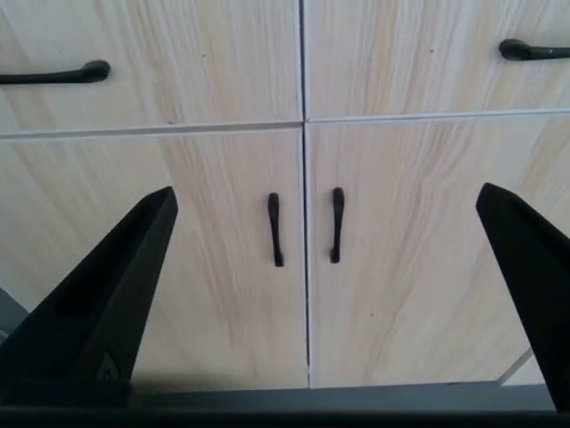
### The spot at 396,27 is less than 20cm from camera, true? Return JSON.
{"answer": false}

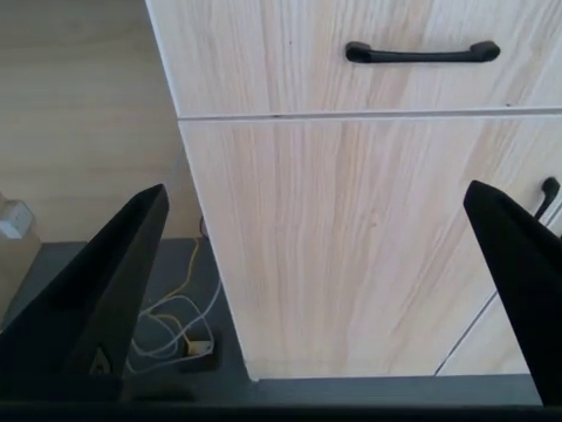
### The spot at 4,54 is less than 140cm from camera, true? Return JSON.
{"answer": true}

